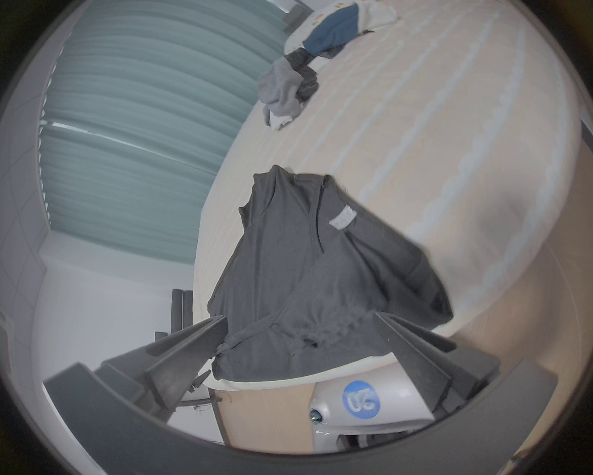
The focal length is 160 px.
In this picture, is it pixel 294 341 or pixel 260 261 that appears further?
pixel 260 261

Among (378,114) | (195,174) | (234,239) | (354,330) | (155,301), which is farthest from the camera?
(155,301)

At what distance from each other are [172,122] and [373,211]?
1.803 metres

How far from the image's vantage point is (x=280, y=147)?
390mm

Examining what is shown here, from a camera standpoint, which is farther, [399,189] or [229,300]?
[229,300]

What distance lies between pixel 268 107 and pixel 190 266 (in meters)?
2.749

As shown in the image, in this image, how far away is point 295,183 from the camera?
28.4cm

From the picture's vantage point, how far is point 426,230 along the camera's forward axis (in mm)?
122

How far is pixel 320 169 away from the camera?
25.4cm

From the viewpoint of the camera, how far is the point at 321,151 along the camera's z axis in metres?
0.261

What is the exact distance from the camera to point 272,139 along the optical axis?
0.455 meters

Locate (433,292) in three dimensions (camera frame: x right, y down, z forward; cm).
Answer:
(11.3, 4.5, 10.2)

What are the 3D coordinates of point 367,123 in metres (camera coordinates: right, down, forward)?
(0.107, -0.170, 0.195)

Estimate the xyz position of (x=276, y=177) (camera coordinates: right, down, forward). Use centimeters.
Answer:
(-4.3, -12.9, 33.2)

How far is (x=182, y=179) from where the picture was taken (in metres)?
1.437

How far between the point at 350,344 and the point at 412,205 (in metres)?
0.155

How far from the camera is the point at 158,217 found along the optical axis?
5.246 ft

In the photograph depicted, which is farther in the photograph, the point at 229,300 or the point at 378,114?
the point at 229,300

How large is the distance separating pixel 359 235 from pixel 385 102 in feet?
0.687

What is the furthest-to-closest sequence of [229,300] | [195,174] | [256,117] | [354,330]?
[195,174] → [256,117] → [229,300] → [354,330]

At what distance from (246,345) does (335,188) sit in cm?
35.4

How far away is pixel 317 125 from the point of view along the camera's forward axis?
0.290 m

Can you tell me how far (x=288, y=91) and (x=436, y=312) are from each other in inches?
19.84
